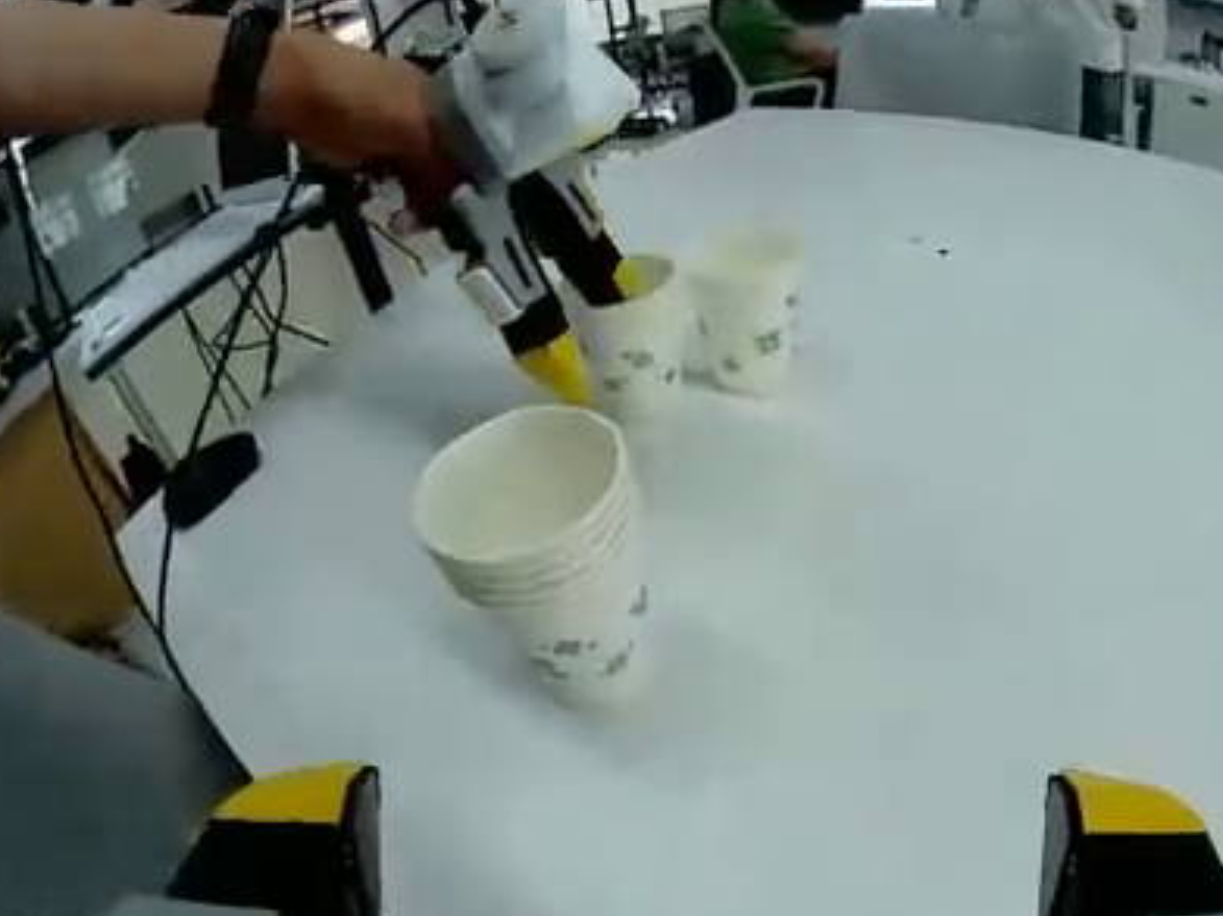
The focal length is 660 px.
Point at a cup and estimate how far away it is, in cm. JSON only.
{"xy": [742, 282], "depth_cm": 35.1}
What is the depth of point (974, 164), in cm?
74.9
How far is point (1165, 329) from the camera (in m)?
0.414
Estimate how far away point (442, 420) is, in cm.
43.6
